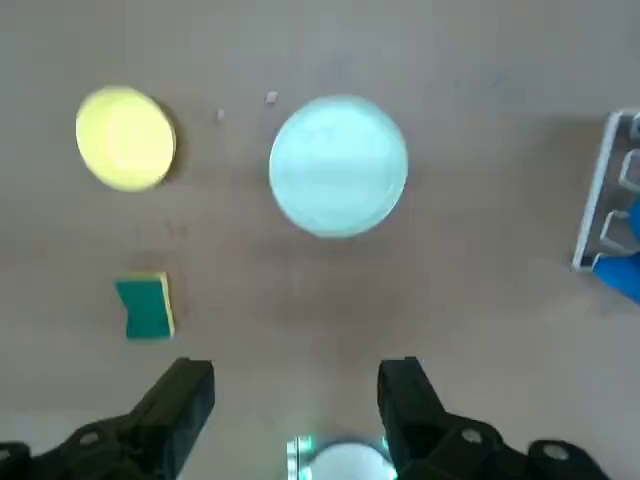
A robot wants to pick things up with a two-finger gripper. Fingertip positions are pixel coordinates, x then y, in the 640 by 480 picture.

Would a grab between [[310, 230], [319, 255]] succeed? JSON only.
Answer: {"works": false, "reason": "finger_hits_object"}

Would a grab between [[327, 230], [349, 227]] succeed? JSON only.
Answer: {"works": false, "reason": "too_narrow"}

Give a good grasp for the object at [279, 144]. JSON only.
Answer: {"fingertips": [[343, 213], [353, 240]]}

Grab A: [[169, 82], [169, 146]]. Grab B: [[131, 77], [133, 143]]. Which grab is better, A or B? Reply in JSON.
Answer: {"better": "B", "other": "slips"}

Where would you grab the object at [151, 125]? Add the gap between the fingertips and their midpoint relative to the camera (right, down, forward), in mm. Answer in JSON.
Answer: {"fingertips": [[130, 148], [185, 115]], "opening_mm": 89, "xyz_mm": [-218, -148, 507]}

